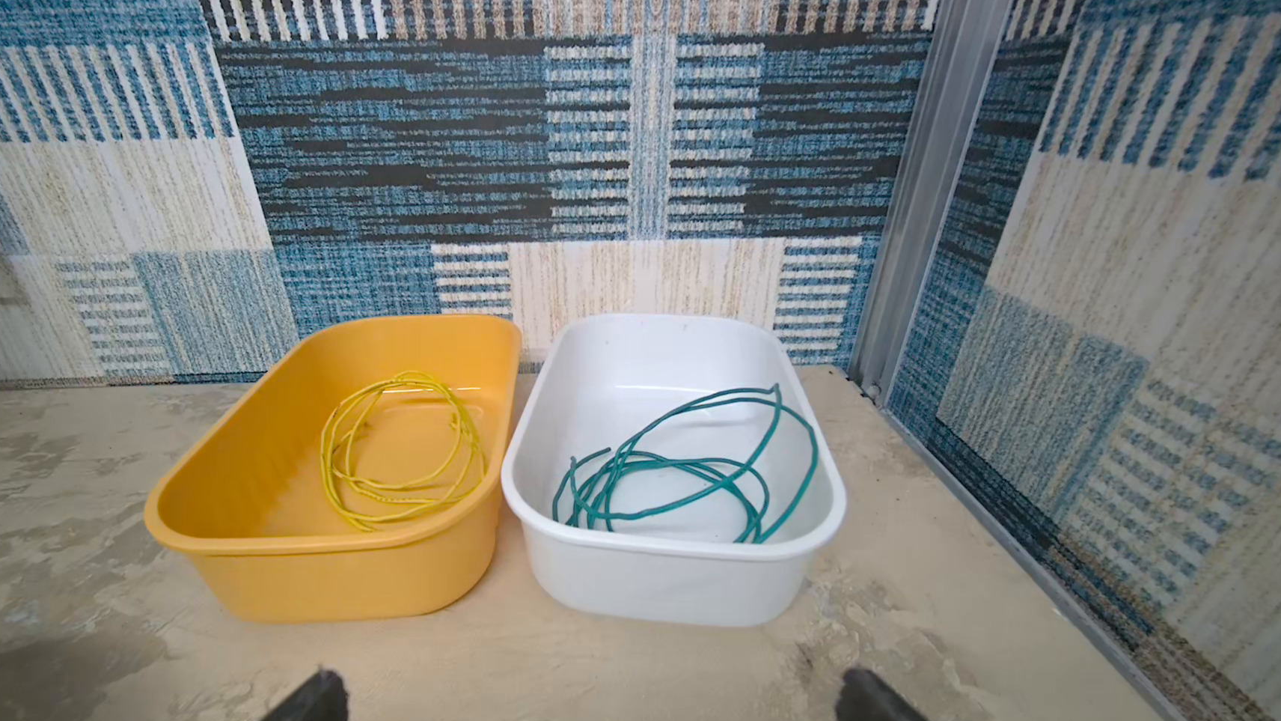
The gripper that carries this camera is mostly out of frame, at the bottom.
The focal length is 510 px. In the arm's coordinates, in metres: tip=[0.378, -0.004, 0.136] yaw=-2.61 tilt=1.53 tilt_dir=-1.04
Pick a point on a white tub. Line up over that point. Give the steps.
White tub: pixel (628, 365)
Spot straight below the gripper: below the image
Gap right in the image ≈ 0.032 m
Gap up in the image ≈ 0.331 m
Image right, in the arm's axes = (cos(yaw), sin(yaw)) = (cos(-2.61), sin(-2.61)) = (-0.862, -0.507)
Image up, in the arm's axes = (-sin(yaw), cos(yaw)) = (0.507, -0.862)
Move = gap right * image right + gap up * image up = 0.032 * (-0.862, -0.507) + 0.331 * (0.507, -0.862) = (0.140, -0.302) m
Target = tip + move = (0.378, -0.004) + (0.140, -0.302) = (0.518, -0.306) m
Length of the move = sqrt(0.140^2 + (-0.302)^2) = 0.333 m
Lined up already (within 0.02 m)? 0.333 >= 0.02, so no
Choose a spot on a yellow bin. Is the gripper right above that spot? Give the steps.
Yellow bin: pixel (239, 509)
Spot straight below the gripper: below the image
Gap right in the image ≈ -0.198 m
Gap up in the image ≈ 0.170 m
Image right, in the arm's axes = (cos(yaw), sin(yaw)) = (cos(-2.61), sin(-2.61)) = (-0.862, -0.507)
Image up, in the arm's axes = (-sin(yaw), cos(yaw)) = (0.507, -0.862)
Move = gap right * image right + gap up * image up = -0.198 * (-0.862, -0.507) + 0.170 * (0.507, -0.862) = (0.257, -0.046) m
Target = tip + move = (0.378, -0.004) + (0.257, -0.046) = (0.635, -0.050) m
Length of the move = sqrt(0.257^2 + (-0.046)^2) = 0.261 m
Lined up (within 0.02 m)? 0.261 >= 0.02, so no
